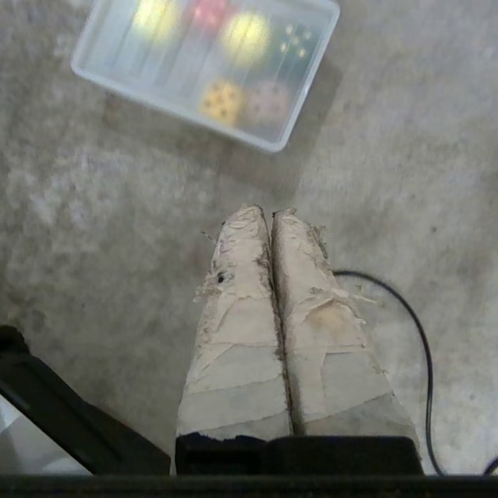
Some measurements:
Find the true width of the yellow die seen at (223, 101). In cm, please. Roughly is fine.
The breadth of the yellow die seen at (223, 101) is about 5cm.
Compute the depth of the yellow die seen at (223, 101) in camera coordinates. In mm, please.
The yellow die seen at (223, 101) lies at roughly 520mm from the camera.
